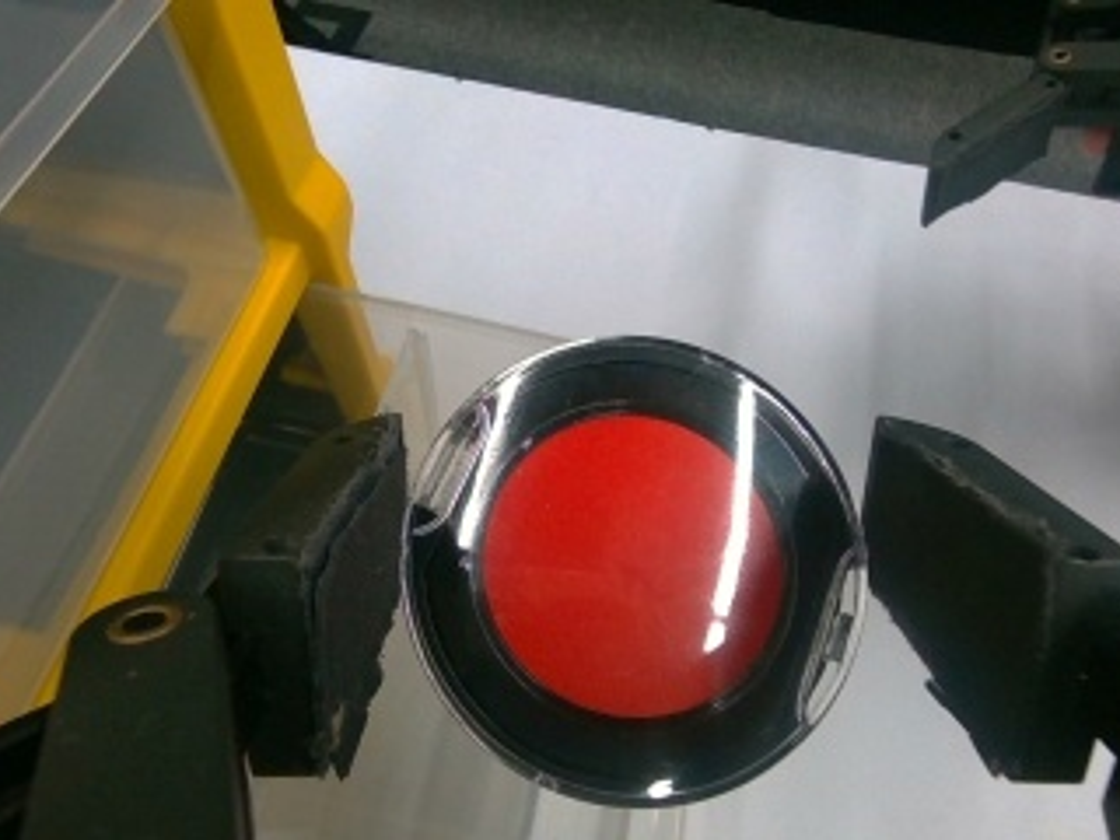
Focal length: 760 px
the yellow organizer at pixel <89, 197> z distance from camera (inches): 4.5
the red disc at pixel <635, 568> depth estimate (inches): 3.3
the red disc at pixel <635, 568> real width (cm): 3.4
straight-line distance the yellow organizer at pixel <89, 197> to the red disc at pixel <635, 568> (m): 0.099
